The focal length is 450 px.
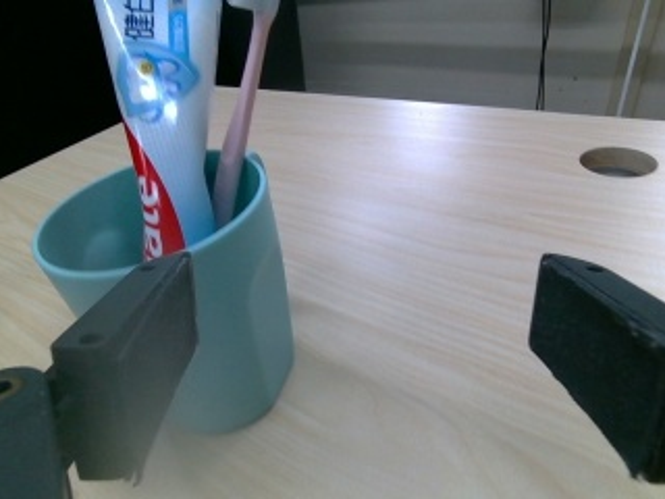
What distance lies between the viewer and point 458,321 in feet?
0.770

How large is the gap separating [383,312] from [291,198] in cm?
14.7

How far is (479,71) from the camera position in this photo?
1371mm

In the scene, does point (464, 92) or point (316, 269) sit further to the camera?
point (464, 92)

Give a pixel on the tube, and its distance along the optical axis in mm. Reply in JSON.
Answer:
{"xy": [158, 102], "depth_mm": 156}

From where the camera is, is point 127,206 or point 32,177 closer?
point 127,206

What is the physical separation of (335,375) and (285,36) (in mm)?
1262

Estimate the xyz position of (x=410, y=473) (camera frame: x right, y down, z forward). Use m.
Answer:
(0.030, 0.087, 0.175)

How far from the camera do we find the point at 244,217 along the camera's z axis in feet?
0.499

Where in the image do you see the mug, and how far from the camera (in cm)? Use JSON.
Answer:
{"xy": [237, 302], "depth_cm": 16.2}

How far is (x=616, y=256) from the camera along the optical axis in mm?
257

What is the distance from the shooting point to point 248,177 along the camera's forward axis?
18.8cm

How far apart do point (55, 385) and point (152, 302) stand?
19mm

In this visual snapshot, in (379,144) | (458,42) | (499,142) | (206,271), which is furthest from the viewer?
(458,42)

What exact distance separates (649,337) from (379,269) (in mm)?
208

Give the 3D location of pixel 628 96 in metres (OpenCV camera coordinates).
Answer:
(0.806, -0.416, 1.236)

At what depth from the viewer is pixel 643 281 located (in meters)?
0.239

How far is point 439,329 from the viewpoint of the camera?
0.759 feet

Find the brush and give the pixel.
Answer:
(242, 102)

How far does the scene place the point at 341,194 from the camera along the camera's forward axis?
35.3cm
